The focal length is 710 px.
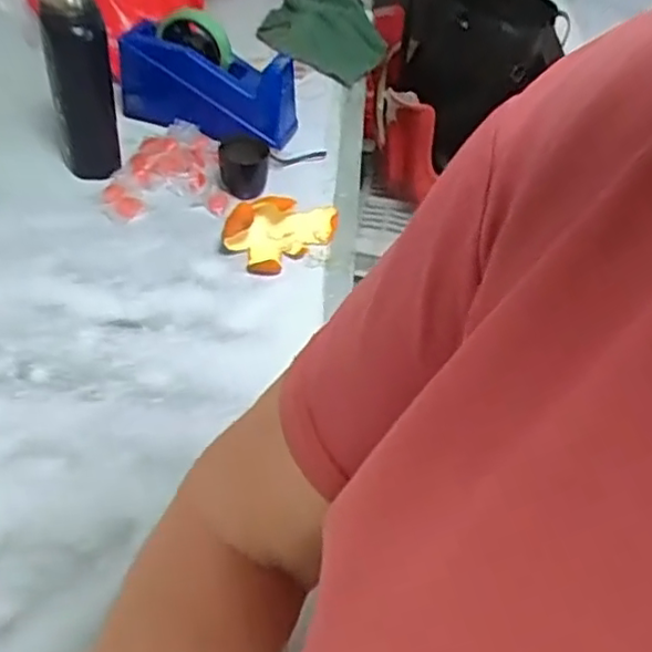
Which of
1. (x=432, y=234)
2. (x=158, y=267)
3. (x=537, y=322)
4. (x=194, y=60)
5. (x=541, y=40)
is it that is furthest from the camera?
(x=541, y=40)

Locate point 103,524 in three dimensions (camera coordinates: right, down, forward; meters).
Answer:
(-0.150, 0.133, 0.477)

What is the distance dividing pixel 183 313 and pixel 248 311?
0.058m

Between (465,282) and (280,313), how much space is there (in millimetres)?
416

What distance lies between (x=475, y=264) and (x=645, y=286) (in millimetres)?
63

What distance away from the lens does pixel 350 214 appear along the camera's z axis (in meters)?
0.810

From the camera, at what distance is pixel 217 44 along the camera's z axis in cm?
78.9

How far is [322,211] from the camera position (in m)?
0.723

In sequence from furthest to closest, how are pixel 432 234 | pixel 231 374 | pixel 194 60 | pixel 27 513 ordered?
pixel 194 60 → pixel 231 374 → pixel 27 513 → pixel 432 234

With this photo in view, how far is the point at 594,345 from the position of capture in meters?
0.182

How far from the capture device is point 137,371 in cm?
57.0

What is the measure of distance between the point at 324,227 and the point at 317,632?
1.659 ft

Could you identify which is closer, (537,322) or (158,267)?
(537,322)

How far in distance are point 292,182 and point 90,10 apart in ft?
0.855

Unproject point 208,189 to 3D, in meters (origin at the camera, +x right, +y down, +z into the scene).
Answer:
(-0.120, -0.140, 0.727)

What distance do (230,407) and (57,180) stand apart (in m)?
0.361

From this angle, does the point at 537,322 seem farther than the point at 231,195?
No

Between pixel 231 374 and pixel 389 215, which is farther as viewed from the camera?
pixel 389 215

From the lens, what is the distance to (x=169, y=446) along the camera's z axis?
20.61 inches

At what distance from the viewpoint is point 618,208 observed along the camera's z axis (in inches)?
7.29

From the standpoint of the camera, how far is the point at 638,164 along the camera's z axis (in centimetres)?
18.4

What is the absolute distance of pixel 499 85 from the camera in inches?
35.41

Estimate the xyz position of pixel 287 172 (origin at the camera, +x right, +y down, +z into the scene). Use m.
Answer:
(-0.043, -0.172, 0.793)
